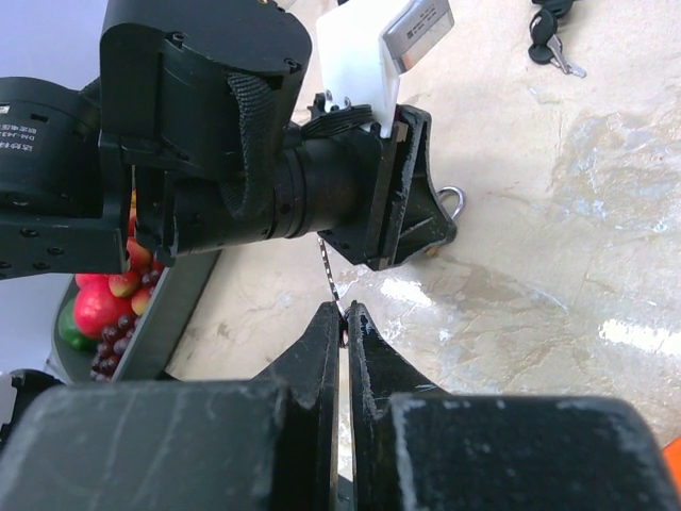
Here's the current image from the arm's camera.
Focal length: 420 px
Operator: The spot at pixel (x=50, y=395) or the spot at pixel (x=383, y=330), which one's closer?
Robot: It's the spot at pixel (x=50, y=395).
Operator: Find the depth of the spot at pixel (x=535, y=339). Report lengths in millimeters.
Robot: The camera is 268 millimetres from the spot at pixel (x=535, y=339).
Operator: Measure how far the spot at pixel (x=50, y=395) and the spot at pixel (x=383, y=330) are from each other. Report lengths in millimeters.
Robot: Looks like 311 millimetres.
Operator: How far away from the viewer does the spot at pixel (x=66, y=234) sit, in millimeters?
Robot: It's 165 millimetres away.
